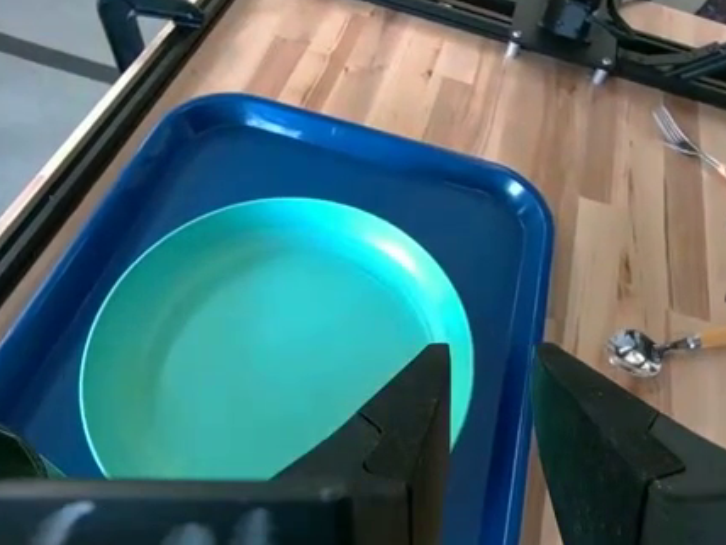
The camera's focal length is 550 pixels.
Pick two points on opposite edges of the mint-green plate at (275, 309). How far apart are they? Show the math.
Real size ≈ 25.0 cm
Edge pixels: (82, 370), (459, 304)
Apparent size = √((459 - 82)² + (370 - 304)²) = 383 px
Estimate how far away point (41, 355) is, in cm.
36.7
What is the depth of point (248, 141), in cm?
50.5
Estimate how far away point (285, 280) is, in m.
0.43
